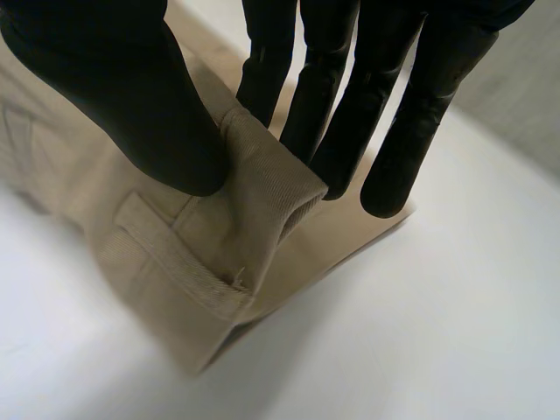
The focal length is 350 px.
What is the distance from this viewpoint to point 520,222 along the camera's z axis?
42.1 cm

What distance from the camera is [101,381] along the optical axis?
164 millimetres

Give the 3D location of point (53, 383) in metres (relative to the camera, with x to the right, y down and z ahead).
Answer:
(-0.102, 0.081, 0.157)

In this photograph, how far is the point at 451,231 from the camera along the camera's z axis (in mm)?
347

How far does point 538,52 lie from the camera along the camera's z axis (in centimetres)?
55.5

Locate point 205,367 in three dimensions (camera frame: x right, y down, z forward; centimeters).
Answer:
(-3.8, 8.6, 18.4)

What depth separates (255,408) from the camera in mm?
178

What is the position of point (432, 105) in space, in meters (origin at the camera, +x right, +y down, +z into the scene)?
(0.050, -0.033, 0.110)

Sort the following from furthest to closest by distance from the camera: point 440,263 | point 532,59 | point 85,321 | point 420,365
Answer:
point 532,59 → point 440,263 → point 420,365 → point 85,321

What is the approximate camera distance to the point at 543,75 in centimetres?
56.1

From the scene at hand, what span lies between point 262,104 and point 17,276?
0.156 meters

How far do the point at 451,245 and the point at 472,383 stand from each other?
0.430ft

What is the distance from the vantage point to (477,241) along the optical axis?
0.353 meters

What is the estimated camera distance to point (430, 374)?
231 mm

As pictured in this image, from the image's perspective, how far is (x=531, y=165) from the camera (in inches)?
23.25

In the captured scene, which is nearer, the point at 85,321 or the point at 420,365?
the point at 85,321

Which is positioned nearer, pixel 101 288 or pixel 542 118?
pixel 101 288

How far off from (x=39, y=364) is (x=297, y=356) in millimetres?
133

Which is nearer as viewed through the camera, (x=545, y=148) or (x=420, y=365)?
(x=420, y=365)

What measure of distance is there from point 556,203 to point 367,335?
18.49 inches

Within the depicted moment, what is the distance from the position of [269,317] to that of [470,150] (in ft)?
1.500

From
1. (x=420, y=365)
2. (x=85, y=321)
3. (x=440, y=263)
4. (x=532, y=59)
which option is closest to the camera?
(x=85, y=321)
